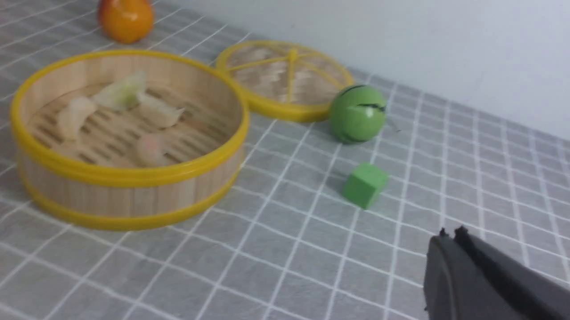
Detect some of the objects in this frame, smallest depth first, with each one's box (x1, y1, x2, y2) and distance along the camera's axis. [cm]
bamboo steamer basket: [11, 50, 249, 230], 33.0 cm
white dumpling: [57, 96, 97, 140], 40.1 cm
white dumpling: [135, 134, 165, 167], 41.7 cm
white dumpling: [137, 92, 184, 128], 44.7 cm
green cube: [342, 163, 389, 209], 44.9 cm
white dumpling: [92, 71, 146, 112], 45.4 cm
green round object: [330, 84, 387, 144], 51.7 cm
bamboo steamer basket: [216, 40, 354, 122], 60.0 cm

